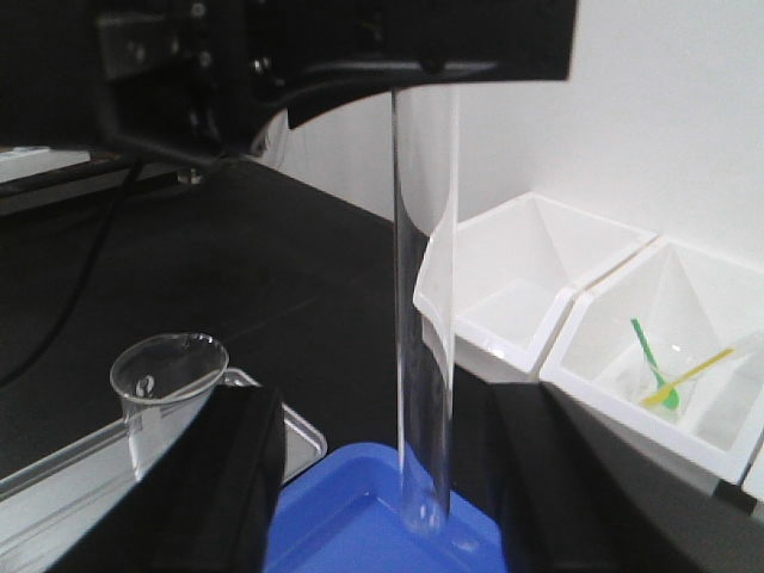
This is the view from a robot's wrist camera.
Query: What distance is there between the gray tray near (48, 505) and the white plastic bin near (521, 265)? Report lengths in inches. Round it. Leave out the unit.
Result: 21
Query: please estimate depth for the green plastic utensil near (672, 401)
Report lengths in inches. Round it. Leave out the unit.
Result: 21
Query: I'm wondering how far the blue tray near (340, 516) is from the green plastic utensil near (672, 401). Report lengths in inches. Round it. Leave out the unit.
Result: 12
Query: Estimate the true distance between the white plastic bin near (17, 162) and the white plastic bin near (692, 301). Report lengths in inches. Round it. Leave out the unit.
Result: 37
